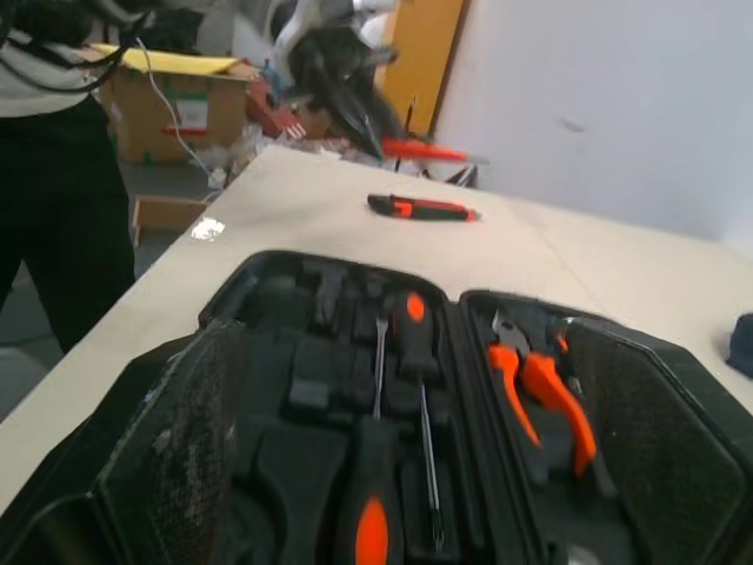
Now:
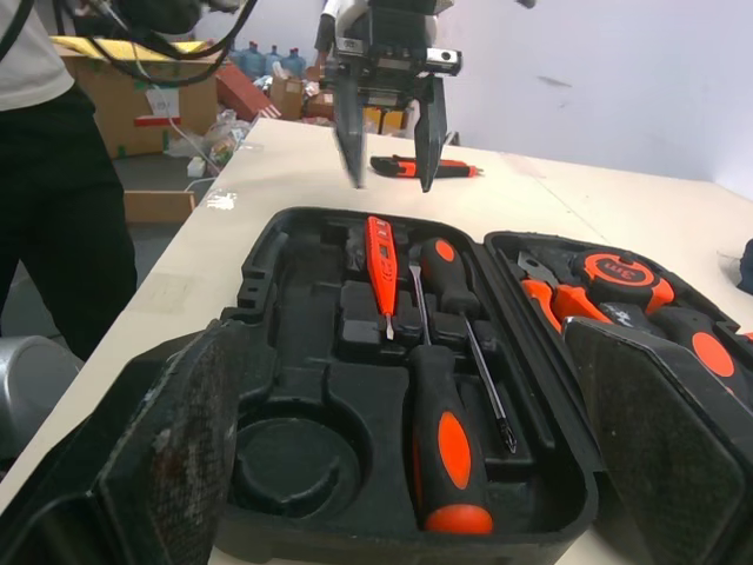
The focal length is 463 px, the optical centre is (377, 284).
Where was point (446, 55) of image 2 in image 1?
moved
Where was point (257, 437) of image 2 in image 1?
hidden
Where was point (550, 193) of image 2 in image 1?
[548, 245]
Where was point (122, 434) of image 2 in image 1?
on the gripper
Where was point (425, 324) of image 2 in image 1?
[379, 389]
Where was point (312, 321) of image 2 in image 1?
[263, 376]
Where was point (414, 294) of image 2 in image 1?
[375, 354]
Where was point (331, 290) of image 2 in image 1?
[291, 343]
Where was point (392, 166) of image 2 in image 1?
[387, 206]
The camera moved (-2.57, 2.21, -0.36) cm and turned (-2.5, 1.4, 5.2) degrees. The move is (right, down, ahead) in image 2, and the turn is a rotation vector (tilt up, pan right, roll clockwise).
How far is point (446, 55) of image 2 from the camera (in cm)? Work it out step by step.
Same point in image 1: it moved, so can't triangulate
Depth: about 29.5 cm
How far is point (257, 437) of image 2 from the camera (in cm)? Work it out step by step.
Same point in image 1: hidden, so can't triangulate
Depth: about 16.6 cm
